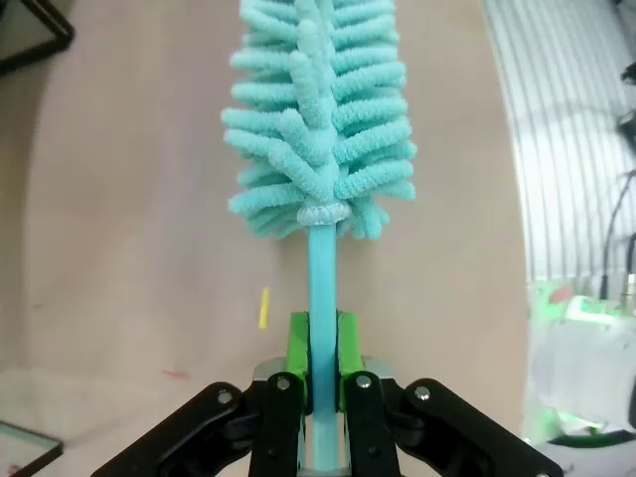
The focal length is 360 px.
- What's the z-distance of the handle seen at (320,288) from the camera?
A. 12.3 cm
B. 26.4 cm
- A
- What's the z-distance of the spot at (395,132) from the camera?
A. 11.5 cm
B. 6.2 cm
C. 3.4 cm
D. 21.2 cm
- A
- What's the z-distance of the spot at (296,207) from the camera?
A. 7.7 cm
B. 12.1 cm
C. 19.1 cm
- B
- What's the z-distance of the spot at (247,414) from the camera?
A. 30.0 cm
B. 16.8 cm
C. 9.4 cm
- C
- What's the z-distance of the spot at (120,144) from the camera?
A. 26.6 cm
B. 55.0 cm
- A
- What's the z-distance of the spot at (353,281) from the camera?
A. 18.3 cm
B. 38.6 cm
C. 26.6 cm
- C
